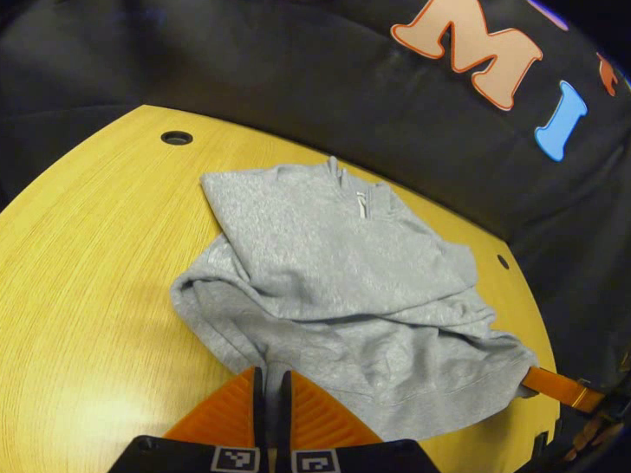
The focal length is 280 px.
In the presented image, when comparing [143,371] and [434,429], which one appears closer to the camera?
[143,371]

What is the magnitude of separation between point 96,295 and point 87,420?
0.123 m

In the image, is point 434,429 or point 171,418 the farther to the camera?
point 434,429

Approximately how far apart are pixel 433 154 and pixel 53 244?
2.116 feet

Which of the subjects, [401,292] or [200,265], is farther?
[401,292]

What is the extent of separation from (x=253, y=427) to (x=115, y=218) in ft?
0.899

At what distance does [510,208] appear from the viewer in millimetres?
586

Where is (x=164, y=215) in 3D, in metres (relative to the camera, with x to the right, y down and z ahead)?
(-0.167, -0.030, 0.276)

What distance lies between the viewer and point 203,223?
11.46 inches

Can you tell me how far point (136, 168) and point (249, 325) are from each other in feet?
0.950

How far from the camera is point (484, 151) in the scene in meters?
0.500

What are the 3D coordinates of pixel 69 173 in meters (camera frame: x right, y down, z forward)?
(-0.317, -0.107, 0.251)

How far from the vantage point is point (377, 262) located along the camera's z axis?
0.329 meters

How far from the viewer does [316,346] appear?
0.677 feet

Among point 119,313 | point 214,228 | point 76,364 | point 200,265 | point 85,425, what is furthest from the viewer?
point 214,228

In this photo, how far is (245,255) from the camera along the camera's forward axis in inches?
9.66

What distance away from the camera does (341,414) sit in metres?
0.091

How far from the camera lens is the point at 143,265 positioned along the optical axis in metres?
0.221

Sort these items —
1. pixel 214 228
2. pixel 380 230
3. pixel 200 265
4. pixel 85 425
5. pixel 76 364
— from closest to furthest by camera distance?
pixel 85 425, pixel 76 364, pixel 200 265, pixel 214 228, pixel 380 230

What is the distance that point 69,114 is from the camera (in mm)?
340

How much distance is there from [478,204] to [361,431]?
2.177ft

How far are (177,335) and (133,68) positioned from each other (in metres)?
0.511

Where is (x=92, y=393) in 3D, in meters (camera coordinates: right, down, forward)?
(-0.159, 0.128, 0.120)
